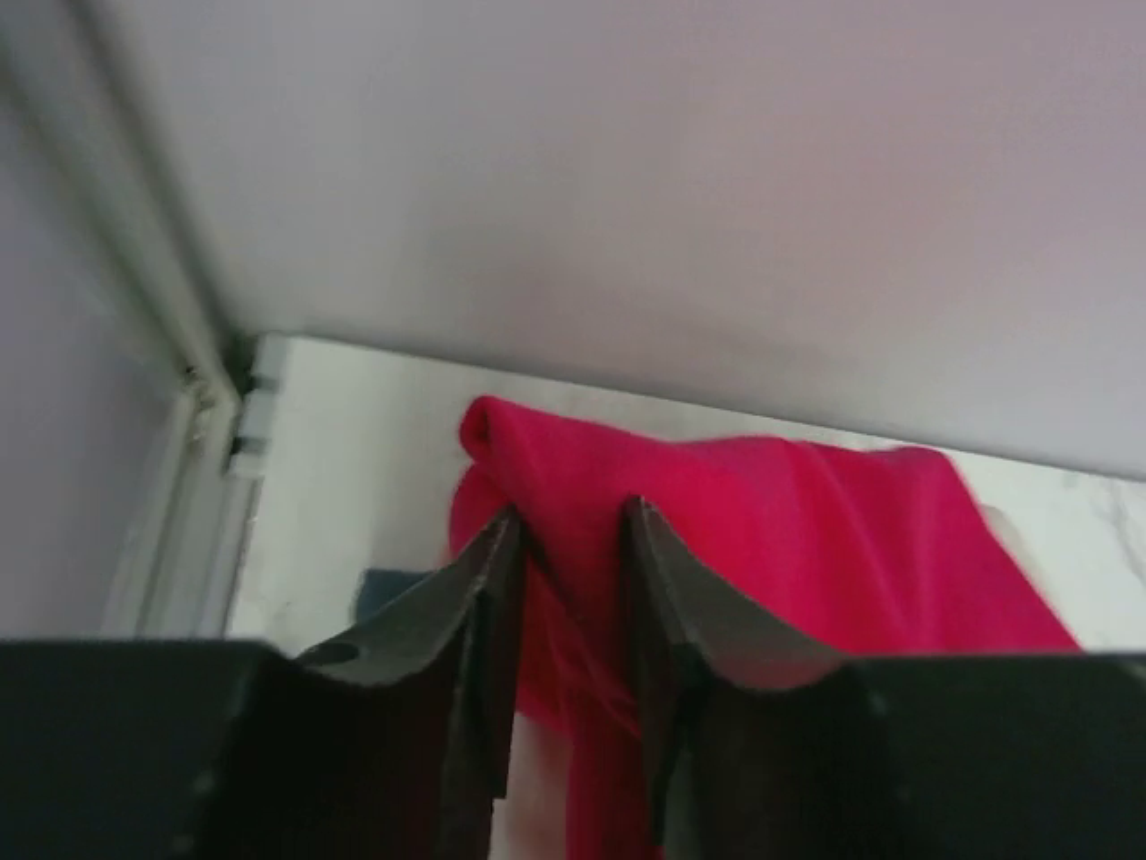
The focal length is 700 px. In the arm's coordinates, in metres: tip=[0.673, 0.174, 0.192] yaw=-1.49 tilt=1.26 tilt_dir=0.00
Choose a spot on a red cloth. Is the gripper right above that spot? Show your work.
Red cloth: pixel (869, 550)
Going straight down, the gripper lands at: (575, 520)
Error right in the image ≈ 0.108 m
Error up in the image ≈ 0.009 m (measured parallel to the ground, though from here the point appears below the landing spot)
Image right, in the arm's axes = (cos(yaw), sin(yaw)) = (cos(-1.49), sin(-1.49)) = (0.081, -0.997)
Image up, in the arm's axes = (-sin(yaw), cos(yaw)) = (0.997, 0.081)
Move = error right * image right + error up * image up = 0.108 * (0.081, -0.997) + 0.009 * (0.997, 0.081) = (0.018, -0.107) m
Goal = tip + move = (0.673, 0.174) + (0.018, -0.107) = (0.691, 0.067) m
Distance to move = sqrt(0.018^2 + (-0.107)^2) = 0.109 m
Lined up (within 0.02 m)? 0.109 >= 0.02, so no
